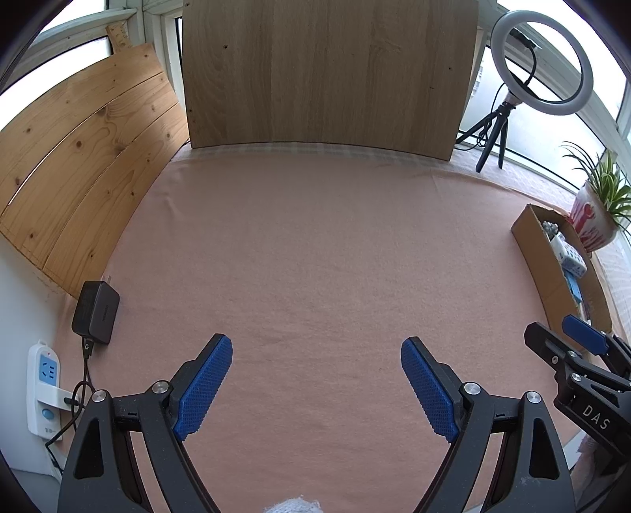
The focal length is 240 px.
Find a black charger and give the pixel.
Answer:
(96,311)

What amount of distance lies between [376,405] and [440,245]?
8.72 inches

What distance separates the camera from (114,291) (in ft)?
0.704

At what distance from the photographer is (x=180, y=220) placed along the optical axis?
29.9cm

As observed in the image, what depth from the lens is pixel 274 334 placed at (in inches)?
8.81

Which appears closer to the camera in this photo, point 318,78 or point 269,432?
point 269,432

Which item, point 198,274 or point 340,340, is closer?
point 340,340

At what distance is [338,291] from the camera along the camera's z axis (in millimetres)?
253

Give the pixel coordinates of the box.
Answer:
[552,272]

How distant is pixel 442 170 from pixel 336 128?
0.719 feet

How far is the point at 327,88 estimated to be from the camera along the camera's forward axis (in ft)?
1.136

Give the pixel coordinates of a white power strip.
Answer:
(43, 388)

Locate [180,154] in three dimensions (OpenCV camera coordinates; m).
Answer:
(-0.284, -0.239, 0.405)

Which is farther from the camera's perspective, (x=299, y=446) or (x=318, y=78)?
(x=318, y=78)

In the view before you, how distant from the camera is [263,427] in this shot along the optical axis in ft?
0.572

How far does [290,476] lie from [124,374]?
19.6cm

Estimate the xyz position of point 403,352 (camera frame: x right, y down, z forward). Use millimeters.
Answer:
(41, 39, 104)

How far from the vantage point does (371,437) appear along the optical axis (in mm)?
174

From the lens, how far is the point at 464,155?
479 mm

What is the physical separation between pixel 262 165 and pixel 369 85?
24.8 cm
